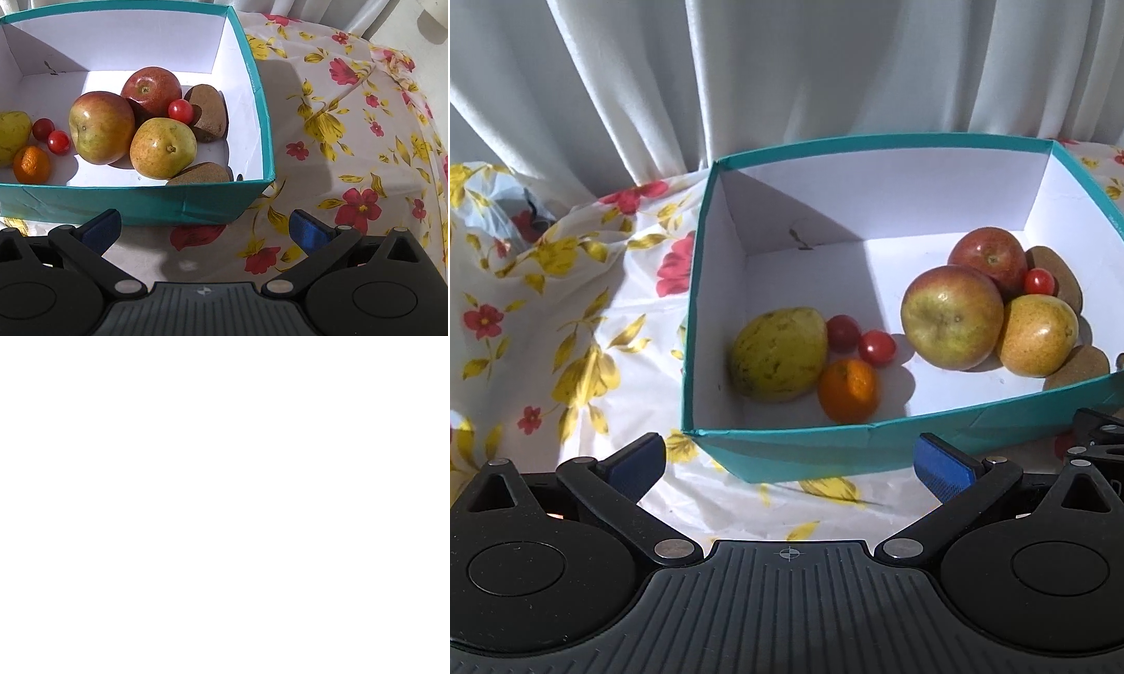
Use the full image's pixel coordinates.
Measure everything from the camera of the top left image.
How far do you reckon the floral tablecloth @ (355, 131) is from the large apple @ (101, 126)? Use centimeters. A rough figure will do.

roughly 34 centimeters

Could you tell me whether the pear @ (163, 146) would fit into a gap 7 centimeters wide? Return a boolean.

true

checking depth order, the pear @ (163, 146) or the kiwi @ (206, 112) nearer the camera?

The pear sits closer.

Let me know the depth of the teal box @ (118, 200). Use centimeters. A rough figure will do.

15 centimeters or so.

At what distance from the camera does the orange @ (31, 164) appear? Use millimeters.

Roughly 207 millimeters.

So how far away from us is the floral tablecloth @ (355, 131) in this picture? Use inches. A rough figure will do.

Looks like 13 inches.

